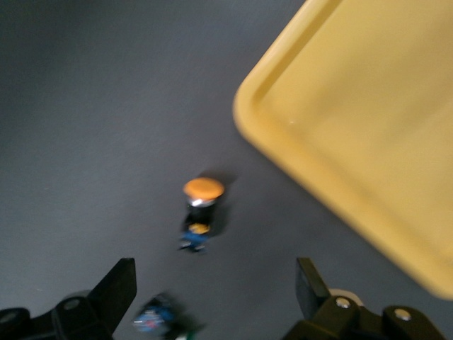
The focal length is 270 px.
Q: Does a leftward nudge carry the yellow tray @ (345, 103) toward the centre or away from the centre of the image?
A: toward the centre
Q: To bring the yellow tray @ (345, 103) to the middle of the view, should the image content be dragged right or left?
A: left
